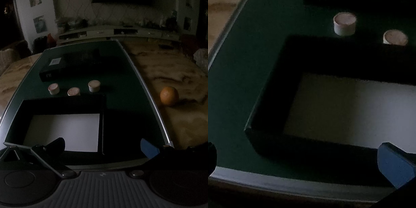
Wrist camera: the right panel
At what distance from the camera does pixel (333, 188) appear? Answer in millimeters. Answer in JSON.

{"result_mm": 273}

At what distance from the camera does the dark green mat @ (230, 76) appear? Answer in millimeters. Answer in JSON.

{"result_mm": 387}

At what distance from the camera does the white floor @ (371, 113) appear? Answer in millimeters. Answer in JSON.

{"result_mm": 327}

At what distance from the camera does pixel (263, 158) appear? Answer in millimeters. Answer in JSON.

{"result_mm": 301}

At what distance from the camera does pixel (315, 134) appear? Answer in millimeters. Answer in JSON.

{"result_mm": 316}

At what distance from the camera does pixel (306, 92) appear? Answer in millimeters. Answer in JSON.

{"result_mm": 355}

